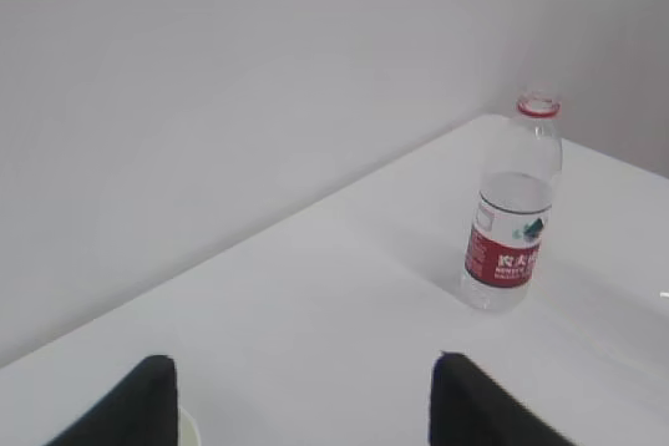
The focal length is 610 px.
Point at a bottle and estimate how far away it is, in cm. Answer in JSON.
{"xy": [523, 160], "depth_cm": 52.5}
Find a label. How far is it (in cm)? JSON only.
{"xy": [505, 237], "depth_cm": 55.7}
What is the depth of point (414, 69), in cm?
76.8
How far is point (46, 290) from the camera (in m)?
0.584
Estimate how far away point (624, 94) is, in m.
1.214
